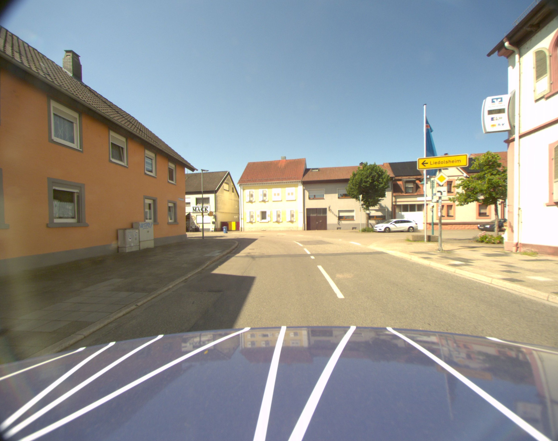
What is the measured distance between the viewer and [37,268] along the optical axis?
6.60 metres

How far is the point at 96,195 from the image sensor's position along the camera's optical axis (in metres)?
8.77

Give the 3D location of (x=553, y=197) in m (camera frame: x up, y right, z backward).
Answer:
(0.75, 9.09, -6.54)

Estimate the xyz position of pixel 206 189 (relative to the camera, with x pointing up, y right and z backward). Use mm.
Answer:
(4808, -11281, -32759)

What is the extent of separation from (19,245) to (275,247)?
10110 millimetres

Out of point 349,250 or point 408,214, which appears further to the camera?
point 408,214

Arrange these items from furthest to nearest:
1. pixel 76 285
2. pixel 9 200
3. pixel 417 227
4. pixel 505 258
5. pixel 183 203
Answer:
pixel 417 227, pixel 183 203, pixel 505 258, pixel 9 200, pixel 76 285

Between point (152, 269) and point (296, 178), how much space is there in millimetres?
24980

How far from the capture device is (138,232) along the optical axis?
34.5 ft

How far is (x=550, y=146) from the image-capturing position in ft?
21.8

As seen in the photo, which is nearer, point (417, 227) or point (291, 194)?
point (417, 227)

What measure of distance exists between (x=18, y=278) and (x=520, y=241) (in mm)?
16766

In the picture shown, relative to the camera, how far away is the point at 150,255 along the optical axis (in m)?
9.63

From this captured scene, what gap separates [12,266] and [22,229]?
109cm

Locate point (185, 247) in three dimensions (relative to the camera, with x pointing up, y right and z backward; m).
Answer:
(-1.66, -5.60, -12.53)

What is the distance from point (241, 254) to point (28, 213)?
7.40 metres

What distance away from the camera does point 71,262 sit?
7.63 meters

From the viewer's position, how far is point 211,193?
32.4 meters

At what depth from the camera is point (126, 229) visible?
10.4 m

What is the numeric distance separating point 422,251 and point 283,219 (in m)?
21.0

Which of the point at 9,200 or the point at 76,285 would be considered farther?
the point at 9,200

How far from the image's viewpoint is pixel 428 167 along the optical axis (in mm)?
8382

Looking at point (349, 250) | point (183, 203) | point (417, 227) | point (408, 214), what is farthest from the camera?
point (408, 214)
